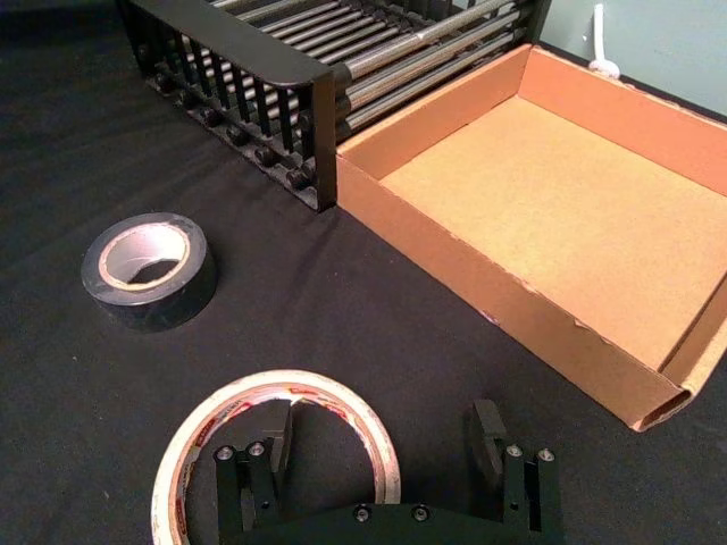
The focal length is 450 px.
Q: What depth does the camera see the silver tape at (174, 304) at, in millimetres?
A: 210 millimetres
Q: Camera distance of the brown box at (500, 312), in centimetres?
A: 21.7 centimetres
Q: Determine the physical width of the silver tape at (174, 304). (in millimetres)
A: 56 millimetres
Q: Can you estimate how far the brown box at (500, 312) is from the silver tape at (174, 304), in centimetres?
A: 15.6 centimetres
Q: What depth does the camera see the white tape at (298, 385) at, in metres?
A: 0.197 metres
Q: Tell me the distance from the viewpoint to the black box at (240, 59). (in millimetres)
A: 213 millimetres
